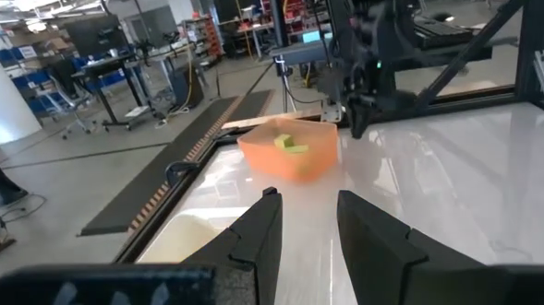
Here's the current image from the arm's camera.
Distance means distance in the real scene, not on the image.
> I'd like to know the distance between point (219, 152) and point (144, 61).
440 cm.
> Is point (339, 153) more than 110 cm from where the picture was taken?
No.
> closest to cam between point (525, 278) and point (144, 61)?
Point (525, 278).
> I want to know how far point (158, 215) is from the camera.
58 cm.
